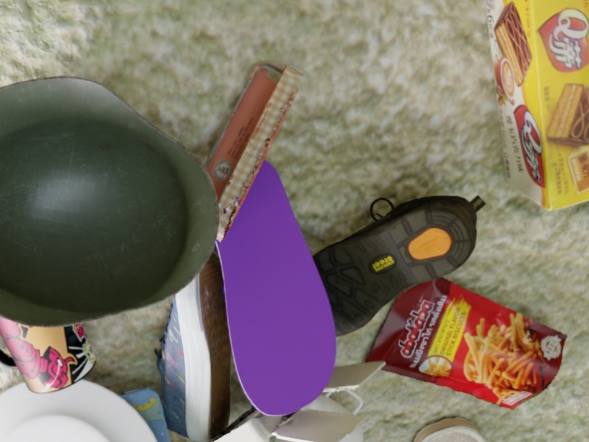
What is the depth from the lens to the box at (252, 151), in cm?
90.1
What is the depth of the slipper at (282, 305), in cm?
96.3
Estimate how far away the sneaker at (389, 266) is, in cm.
99.0
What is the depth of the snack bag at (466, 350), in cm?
108.5
